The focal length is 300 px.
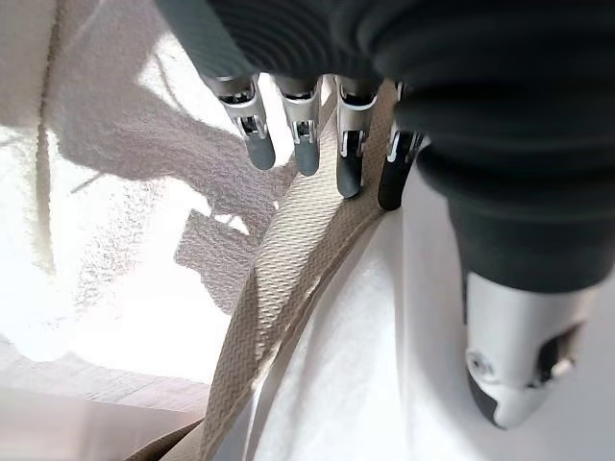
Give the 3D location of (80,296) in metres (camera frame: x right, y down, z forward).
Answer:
(-0.248, 0.052, 0.320)

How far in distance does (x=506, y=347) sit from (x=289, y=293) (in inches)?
3.42

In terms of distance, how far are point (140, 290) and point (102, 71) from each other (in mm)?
211

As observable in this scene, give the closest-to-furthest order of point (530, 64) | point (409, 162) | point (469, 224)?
point (530, 64)
point (469, 224)
point (409, 162)

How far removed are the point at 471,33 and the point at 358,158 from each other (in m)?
0.098

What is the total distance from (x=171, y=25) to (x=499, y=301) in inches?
3.91

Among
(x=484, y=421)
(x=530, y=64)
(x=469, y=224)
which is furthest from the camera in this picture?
(x=484, y=421)

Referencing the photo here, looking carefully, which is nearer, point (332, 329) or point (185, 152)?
point (332, 329)

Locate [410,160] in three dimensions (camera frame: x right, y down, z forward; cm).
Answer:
(4.3, -3.9, 13.4)

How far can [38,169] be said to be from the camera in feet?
0.873

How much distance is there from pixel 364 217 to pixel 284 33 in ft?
0.317

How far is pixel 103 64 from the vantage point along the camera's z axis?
252 millimetres

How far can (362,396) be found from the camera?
0.375ft

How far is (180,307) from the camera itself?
35.1cm

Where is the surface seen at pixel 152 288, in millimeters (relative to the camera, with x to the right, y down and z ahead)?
(-179, 45, 333)

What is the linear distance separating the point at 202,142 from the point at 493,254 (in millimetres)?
284

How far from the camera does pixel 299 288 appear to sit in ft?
0.457

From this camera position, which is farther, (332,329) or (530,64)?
(332,329)

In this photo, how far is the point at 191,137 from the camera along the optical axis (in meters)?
0.283

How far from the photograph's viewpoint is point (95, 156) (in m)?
0.273

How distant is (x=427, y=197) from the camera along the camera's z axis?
12.8cm

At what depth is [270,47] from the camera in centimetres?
7.0

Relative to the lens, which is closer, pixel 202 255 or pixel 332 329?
pixel 332 329
